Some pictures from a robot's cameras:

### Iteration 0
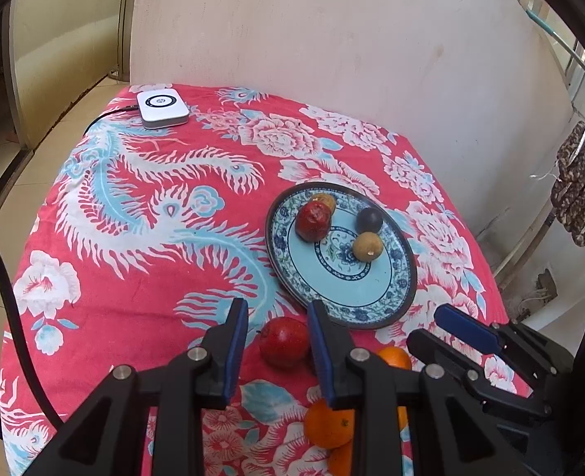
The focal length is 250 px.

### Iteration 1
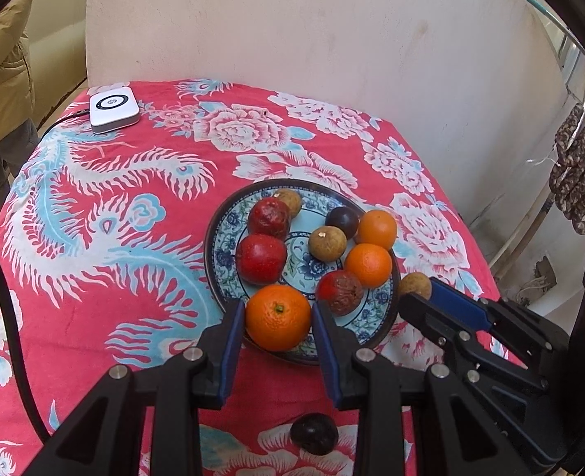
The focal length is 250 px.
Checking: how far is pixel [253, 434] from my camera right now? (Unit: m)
0.107
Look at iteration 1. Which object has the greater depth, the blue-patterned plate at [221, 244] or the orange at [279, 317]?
blue-patterned plate
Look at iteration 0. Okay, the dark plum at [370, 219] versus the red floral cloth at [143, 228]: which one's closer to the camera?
red floral cloth
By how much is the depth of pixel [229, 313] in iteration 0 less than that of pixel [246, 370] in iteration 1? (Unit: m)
0.025
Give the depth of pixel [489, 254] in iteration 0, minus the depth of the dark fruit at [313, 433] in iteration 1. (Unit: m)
0.767
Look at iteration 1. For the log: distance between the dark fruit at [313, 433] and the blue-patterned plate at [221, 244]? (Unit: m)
0.129
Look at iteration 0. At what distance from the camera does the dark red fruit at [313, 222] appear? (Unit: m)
0.196
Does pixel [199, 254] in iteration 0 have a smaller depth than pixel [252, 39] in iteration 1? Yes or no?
Yes
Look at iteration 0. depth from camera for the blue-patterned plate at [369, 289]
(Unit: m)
0.204
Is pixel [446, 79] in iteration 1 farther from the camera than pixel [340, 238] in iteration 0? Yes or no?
Yes
